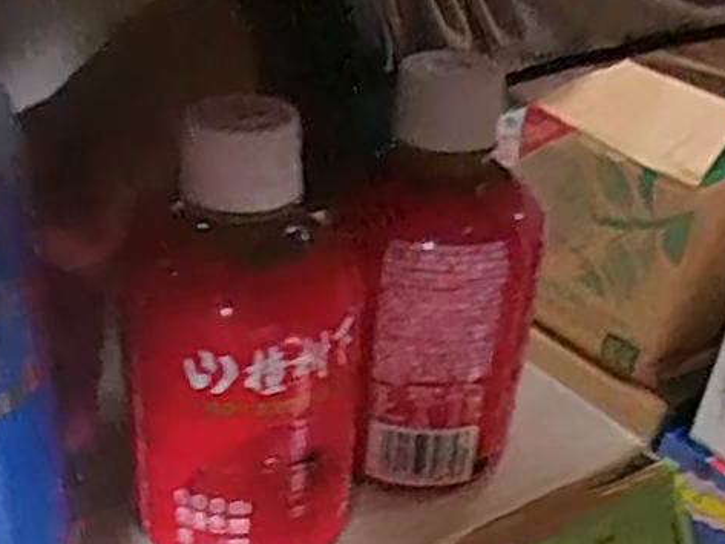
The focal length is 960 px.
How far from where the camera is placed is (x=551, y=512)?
1.038 ft

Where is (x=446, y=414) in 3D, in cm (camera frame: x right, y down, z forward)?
(2.6, 4.5, 30.3)

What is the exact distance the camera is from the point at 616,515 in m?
0.33

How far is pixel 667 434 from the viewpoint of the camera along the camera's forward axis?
3.935ft

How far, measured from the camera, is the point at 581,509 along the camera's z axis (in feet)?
1.06

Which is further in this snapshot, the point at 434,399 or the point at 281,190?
the point at 434,399

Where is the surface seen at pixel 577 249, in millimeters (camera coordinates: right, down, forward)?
(241, -24, 1144)

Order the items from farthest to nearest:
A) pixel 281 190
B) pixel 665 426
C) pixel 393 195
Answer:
1. pixel 665 426
2. pixel 393 195
3. pixel 281 190

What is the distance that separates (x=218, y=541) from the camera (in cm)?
27.0

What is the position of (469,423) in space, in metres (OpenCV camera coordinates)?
(0.033, 0.048, 0.308)

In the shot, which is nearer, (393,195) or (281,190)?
(281,190)

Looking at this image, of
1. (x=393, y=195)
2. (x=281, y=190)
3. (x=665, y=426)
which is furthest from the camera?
(x=665, y=426)

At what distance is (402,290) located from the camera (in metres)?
0.28

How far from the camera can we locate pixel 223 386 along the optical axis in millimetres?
243

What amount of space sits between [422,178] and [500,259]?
0.03 m

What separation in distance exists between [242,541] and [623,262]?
92.3 centimetres

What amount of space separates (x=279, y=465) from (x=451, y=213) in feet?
0.30

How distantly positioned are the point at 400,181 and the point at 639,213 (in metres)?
0.87

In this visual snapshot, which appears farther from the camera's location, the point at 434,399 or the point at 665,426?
the point at 665,426

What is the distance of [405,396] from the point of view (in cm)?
29.9

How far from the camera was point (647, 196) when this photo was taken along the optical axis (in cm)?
109.4

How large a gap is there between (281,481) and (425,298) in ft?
0.22

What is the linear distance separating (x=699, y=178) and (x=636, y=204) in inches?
2.65
